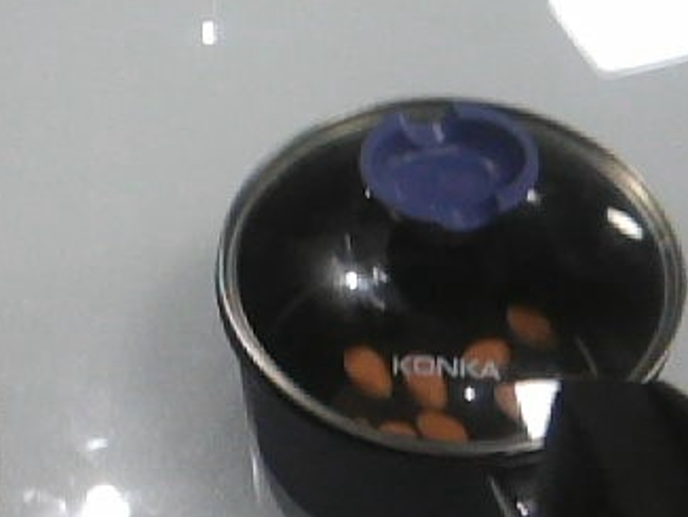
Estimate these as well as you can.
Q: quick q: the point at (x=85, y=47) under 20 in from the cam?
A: no
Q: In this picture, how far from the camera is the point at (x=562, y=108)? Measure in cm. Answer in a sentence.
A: Relative to the camera, the point at (x=562, y=108) sits at a depth of 58.9 cm.
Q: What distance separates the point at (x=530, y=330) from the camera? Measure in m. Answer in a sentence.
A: The point at (x=530, y=330) appears at a camera distance of 0.384 m.
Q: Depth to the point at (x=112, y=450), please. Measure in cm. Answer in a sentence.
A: Looking through the camera, the point at (x=112, y=450) is about 45.0 cm away.
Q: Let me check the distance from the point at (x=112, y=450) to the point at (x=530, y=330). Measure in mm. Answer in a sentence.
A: Measured point to point, the point at (x=112, y=450) and the point at (x=530, y=330) are 189 mm apart.
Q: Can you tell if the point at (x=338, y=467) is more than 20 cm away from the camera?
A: yes
